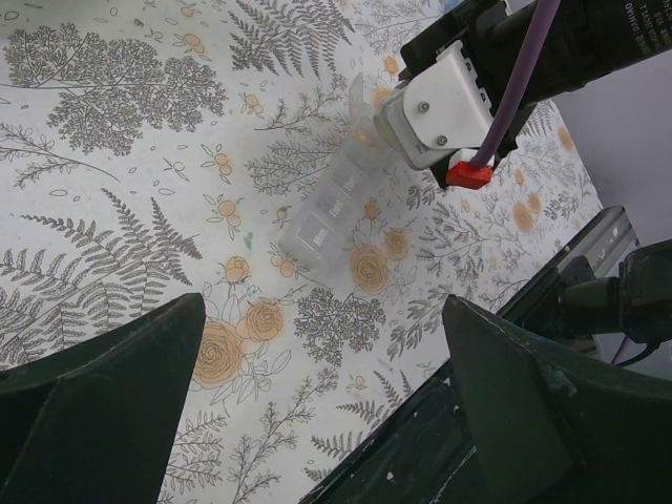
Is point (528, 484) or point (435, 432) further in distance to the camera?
point (435, 432)

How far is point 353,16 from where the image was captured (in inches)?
16.23

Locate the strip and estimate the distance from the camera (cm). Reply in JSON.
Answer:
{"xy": [331, 215], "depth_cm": 30.5}

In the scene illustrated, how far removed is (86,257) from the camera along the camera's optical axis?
0.232 m

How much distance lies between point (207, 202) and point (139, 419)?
0.199m

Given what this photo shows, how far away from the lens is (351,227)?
0.345m

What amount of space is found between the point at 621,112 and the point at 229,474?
2.317ft

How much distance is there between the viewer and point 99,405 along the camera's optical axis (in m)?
0.083

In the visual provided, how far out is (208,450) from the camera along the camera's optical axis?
243mm

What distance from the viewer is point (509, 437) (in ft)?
0.318

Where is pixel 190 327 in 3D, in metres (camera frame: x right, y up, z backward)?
(-0.046, -0.024, -0.137)

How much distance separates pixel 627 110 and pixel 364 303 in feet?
1.821

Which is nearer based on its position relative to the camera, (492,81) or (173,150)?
(492,81)

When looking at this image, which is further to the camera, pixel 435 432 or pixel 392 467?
pixel 435 432

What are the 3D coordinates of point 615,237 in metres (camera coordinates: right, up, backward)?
(0.452, 0.028, -0.638)

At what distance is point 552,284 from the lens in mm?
494

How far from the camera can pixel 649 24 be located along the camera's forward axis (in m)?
0.197

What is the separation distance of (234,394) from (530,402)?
208 mm
